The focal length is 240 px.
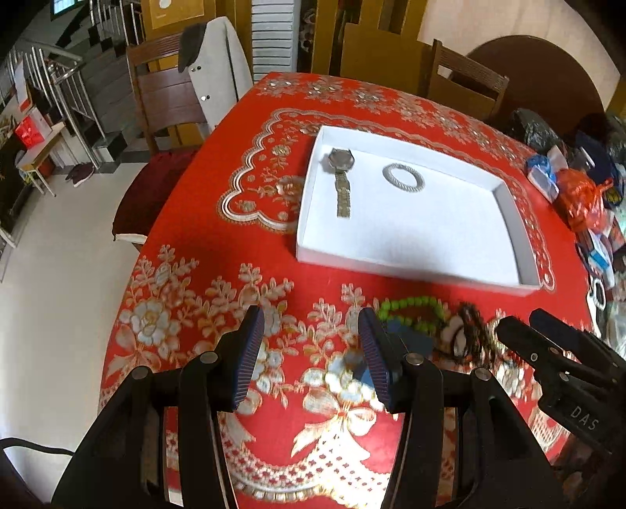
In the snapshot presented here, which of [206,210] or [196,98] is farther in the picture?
[196,98]

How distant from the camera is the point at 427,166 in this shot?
0.336 m

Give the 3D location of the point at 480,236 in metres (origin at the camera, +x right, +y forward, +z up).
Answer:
(0.245, 0.284, 0.029)

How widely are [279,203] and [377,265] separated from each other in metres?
0.136

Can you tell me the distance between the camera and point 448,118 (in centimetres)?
46.4

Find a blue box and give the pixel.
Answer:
[411,345]

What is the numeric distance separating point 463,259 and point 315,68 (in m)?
1.041

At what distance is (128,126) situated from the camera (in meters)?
1.443

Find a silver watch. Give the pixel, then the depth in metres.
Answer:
(341,168), 0.290 metres

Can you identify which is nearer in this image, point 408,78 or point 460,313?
point 460,313

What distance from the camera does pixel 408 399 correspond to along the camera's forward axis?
0.215 ft

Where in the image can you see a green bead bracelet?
(411, 305)

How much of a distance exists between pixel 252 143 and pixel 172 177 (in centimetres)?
54.6

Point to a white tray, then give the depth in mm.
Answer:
(513, 219), 290 mm

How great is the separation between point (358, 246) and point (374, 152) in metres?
0.172

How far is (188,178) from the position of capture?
29.5cm

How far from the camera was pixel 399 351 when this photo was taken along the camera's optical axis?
0.273ft

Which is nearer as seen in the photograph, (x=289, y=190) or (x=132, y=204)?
(x=289, y=190)

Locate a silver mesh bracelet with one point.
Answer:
[404, 177]

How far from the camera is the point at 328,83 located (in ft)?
1.575

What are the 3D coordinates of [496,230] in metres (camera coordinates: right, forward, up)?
(0.292, 0.295, 0.041)

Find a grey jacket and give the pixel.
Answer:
[217, 67]

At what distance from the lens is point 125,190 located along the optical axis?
1.253 meters
